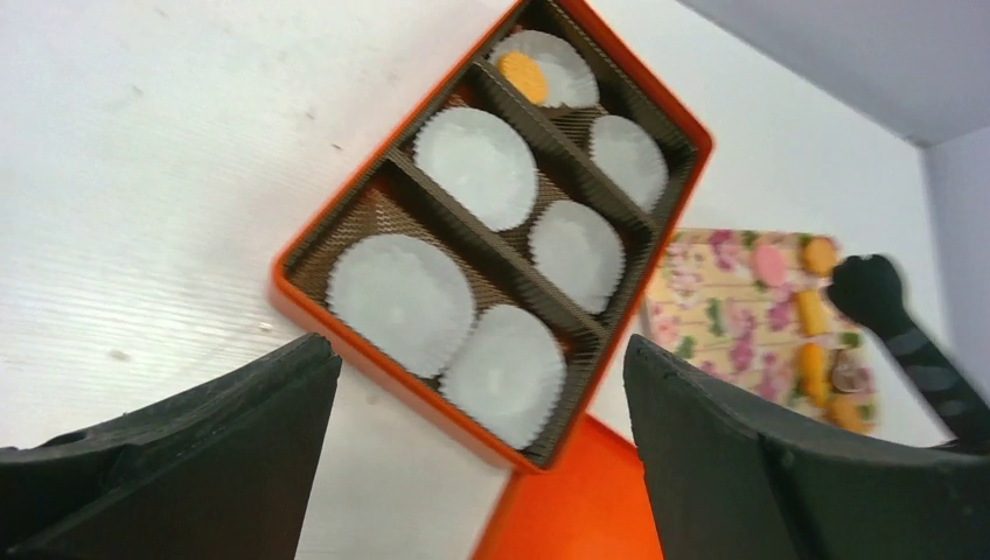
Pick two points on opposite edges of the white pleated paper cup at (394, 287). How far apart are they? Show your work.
Real span ≈ 9.4 cm
Edge pixels: (345, 251), (464, 340)
Span in the image = √((464 - 345)² + (340 - 251)²) = 149 px
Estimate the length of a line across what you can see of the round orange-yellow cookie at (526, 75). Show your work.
Real span ≈ 4.5 cm
Edge pixels: (505, 55), (546, 94)
Span in the image = √((546 - 505)² + (94 - 55)²) = 57 px
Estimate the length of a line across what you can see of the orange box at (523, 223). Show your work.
Real span ≈ 20.1 cm
Edge pixels: (396, 129), (637, 309)
Span in the image = √((637 - 396)² + (309 - 129)²) = 301 px
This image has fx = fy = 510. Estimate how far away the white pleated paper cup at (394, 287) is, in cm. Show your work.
Distance from the camera = focal length × real span / span in the image = 510 × 9.4 / 149 = 32.2 cm
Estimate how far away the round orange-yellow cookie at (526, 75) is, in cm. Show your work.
Distance from the camera = focal length × real span / span in the image = 510 × 4.5 / 57 = 40.3 cm
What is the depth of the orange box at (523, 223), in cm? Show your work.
Distance from the camera = focal length × real span / span in the image = 510 × 20.1 / 301 = 34.1 cm
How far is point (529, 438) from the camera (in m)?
0.33
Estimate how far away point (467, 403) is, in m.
0.33
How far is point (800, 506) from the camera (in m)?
0.06
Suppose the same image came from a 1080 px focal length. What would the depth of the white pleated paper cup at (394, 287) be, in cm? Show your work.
Distance from the camera = focal length × real span / span in the image = 1080 × 9.4 / 149 = 68.1 cm
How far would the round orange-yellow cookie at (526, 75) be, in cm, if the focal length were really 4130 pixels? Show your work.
Distance from the camera = focal length × real span / span in the image = 4130 × 4.5 / 57 = 326.1 cm
